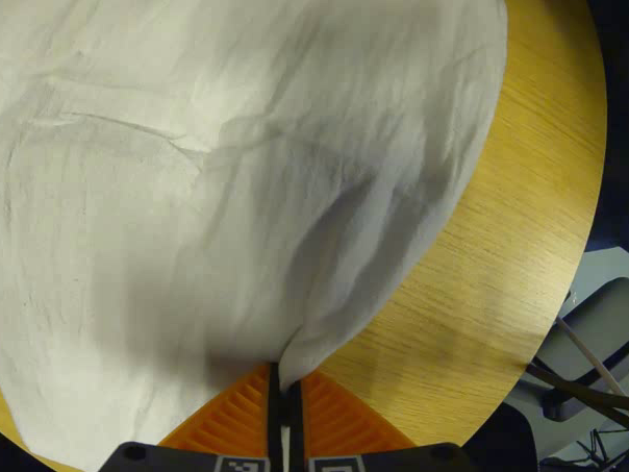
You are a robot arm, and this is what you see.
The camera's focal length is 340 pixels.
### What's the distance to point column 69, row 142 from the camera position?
12.4 cm

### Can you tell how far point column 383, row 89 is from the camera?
12.5 cm

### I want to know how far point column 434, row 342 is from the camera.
13.8 cm

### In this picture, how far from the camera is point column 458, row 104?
12.5 cm

